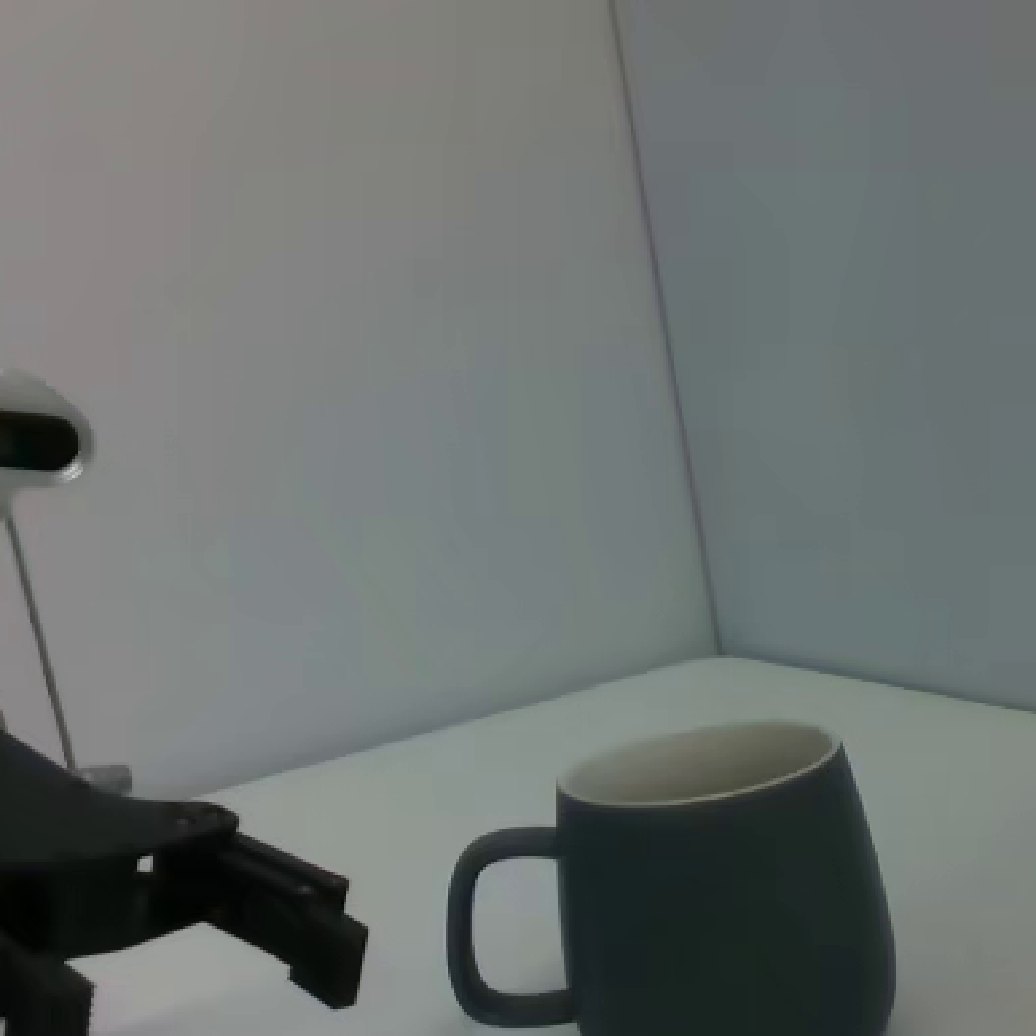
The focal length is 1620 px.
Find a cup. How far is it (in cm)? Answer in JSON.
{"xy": [728, 921], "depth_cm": 43.2}
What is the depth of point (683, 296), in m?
0.96
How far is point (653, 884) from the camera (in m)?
0.43
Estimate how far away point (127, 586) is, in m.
0.88
